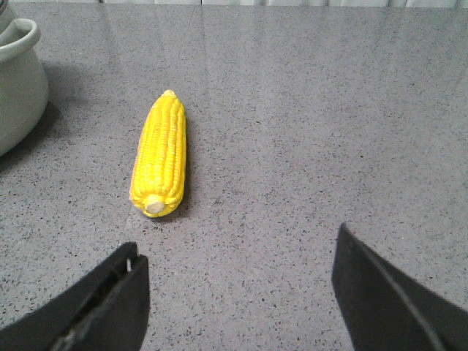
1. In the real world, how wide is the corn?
around 2 inches
